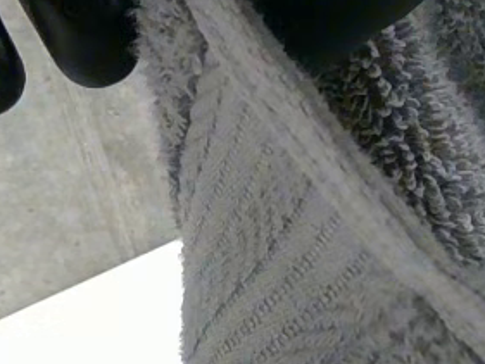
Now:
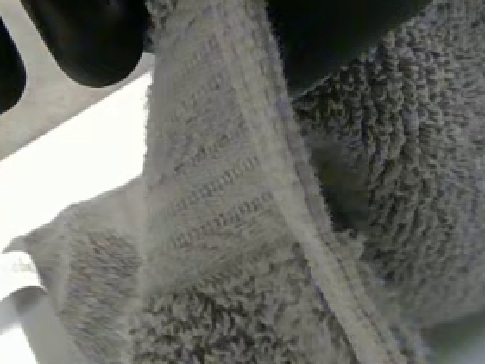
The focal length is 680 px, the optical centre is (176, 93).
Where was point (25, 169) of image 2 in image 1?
out of view
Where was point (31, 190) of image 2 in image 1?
out of view
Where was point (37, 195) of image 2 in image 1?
out of view
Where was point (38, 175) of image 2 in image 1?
out of view
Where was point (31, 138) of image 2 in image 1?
out of view
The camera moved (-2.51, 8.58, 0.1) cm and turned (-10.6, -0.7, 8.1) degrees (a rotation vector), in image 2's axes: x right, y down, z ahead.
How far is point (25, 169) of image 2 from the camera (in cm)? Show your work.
Match in image 1: out of view, so can't triangulate
Depth ≈ 61.4 cm
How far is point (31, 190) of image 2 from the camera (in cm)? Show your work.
Match in image 1: out of view, so can't triangulate
Depth ≈ 56.4 cm
